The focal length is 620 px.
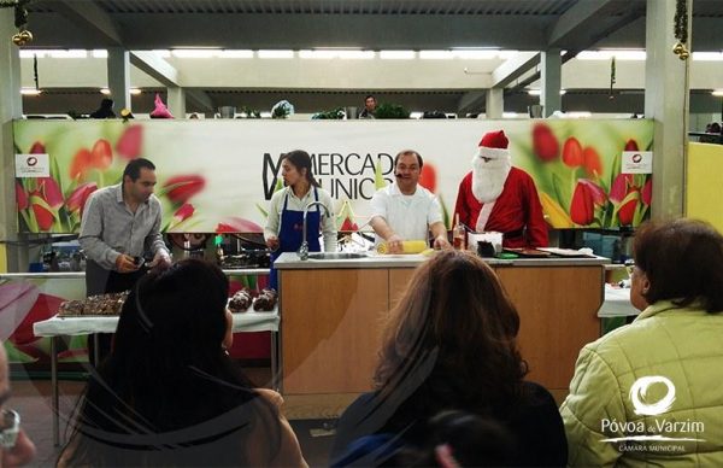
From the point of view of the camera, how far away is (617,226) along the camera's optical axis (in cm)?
439

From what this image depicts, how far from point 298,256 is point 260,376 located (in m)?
0.70

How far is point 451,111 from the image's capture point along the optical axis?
11.6 m

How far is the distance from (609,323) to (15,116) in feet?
12.8

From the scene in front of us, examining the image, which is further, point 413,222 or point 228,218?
point 228,218

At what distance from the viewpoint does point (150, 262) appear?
9.09ft

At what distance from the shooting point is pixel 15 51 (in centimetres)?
433

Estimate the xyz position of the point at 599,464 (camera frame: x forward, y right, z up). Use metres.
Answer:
(1.05, 0.40, -0.39)

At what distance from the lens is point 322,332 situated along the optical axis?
257cm

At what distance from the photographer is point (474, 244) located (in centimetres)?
272

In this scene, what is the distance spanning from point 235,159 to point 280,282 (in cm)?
189

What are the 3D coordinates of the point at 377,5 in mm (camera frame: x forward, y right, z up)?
(6016, 157, 2199)

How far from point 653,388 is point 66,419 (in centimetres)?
110

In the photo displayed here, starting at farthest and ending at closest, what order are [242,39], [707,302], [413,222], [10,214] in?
[242,39] > [10,214] > [413,222] > [707,302]

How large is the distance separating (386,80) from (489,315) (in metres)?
8.19

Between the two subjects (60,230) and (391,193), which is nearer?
(391,193)

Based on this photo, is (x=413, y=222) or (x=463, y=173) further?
(x=463, y=173)

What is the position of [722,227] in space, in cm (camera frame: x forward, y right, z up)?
(423, 244, 4)

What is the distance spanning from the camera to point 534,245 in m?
3.11

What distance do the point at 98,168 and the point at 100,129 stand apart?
0.84 feet

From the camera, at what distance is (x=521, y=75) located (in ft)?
28.0

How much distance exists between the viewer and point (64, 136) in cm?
414

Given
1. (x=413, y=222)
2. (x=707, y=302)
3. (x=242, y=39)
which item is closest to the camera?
(x=707, y=302)
